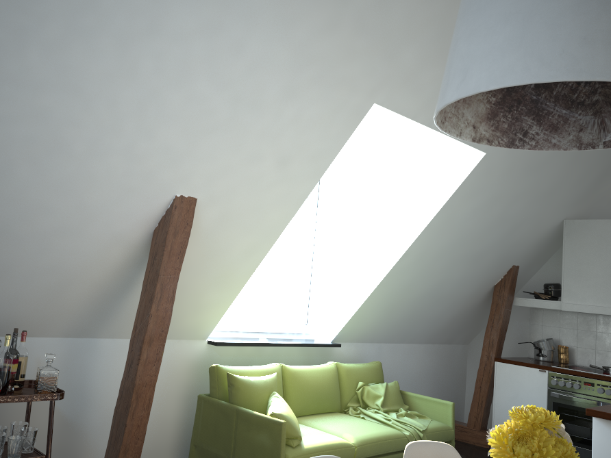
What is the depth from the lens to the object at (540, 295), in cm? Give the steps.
Edge pixels: (522, 292), (558, 297)
Actual size across the view ≈ 38.1 cm
Size in the image = √((558 − 522)² + (297 − 292)²) = 36 px
Focal length ≈ 610 px
Depth = focal length × actual size ÷ size in the image = 610 × 38.1 ÷ 36 = 645.6 cm
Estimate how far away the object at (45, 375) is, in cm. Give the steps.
Edge pixels: (49, 353), (45, 392)
Actual size across the view ≈ 21.1 cm
Size in the image = √((49 − 45)² + (392 − 353)²) = 39 px
Depth = focal length × actual size ÷ size in the image = 610 × 21.1 ÷ 39 = 330.0 cm
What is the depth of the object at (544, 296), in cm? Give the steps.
Edge pixels: (530, 294), (558, 300)
Actual size across the view ≈ 30.3 cm
Size in the image = √((558 − 530)² + (300 − 294)²) = 29 px
Depth = focal length × actual size ÷ size in the image = 610 × 30.3 ÷ 29 = 637.3 cm
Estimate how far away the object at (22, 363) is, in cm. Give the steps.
Edge pixels: (24, 330), (20, 388)
Actual size across the view ≈ 32.4 cm
Size in the image = √((24 − 20)² + (388 − 330)²) = 58 px
Depth = focal length × actual size ÷ size in the image = 610 × 32.4 ÷ 58 = 340.8 cm
